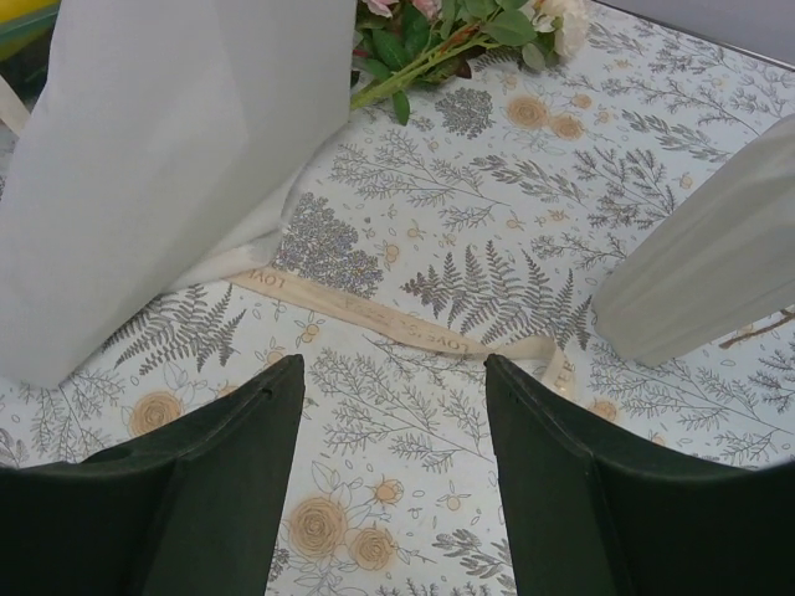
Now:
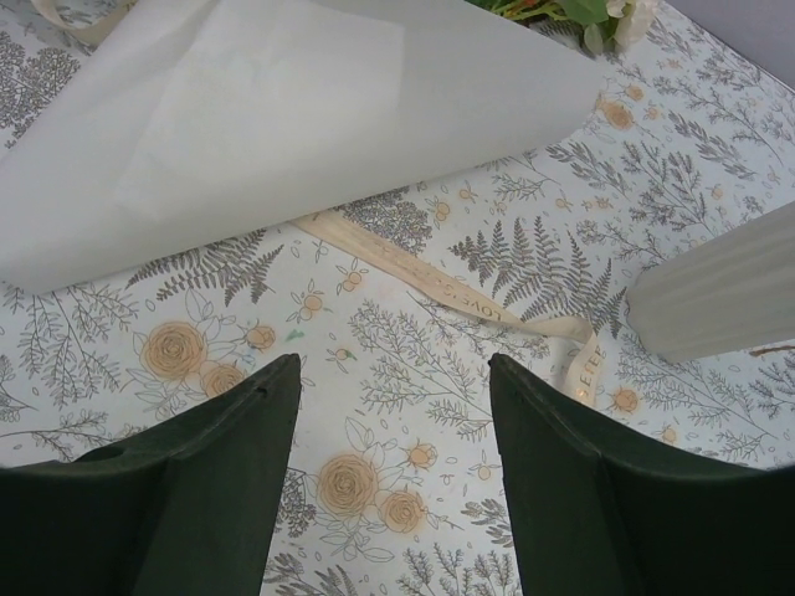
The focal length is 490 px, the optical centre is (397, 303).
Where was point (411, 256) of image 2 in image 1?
[365, 300]
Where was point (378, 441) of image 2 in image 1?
[344, 481]
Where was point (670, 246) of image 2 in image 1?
[636, 245]
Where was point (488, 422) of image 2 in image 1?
[454, 451]
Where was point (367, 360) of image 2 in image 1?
[328, 405]
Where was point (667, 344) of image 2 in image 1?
[634, 348]
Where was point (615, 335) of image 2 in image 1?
[584, 347]
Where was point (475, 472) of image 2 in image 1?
[443, 503]
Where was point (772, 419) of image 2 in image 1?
[782, 412]
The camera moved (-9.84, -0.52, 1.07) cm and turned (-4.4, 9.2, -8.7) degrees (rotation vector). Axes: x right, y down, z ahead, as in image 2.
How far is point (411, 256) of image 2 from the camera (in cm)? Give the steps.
In image 1: (365, 300)
Lens distortion: small
With the camera's turn undone = (365, 300) rotated by (4.4, -9.2, 8.7) degrees = (288, 251)
Shift in x = 288 - 411 = -123 px
Pixels from centre = 288 - 397 = -109 px
Depth = (focal length * move right - pixels from centre * move ahead) / shift = (490 * (-9.84) - (-109) * 1.07) / (-123) = (-4821.6 - (-116.63)) / (-123) = -4704.97 / (-123) = 38.3 cm
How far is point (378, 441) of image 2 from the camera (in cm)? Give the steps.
In image 1: (344, 481)
Lens distortion: small
With the camera's turn undone = (344, 481) rotated by (4.4, -9.2, 8.7) degrees = (241, 429)
Shift in x = 241 - 378 = -137 px
Pixels from centre = 241 - 397 = -156 px
Depth = (focal length * move right - pixels from centre * move ahead) / shift = (490 * (-9.84) - (-156) * 1.07) / (-137) = (-4821.6 - (-166.92)) / (-137) = -4654.68 / (-137) = 34.0 cm
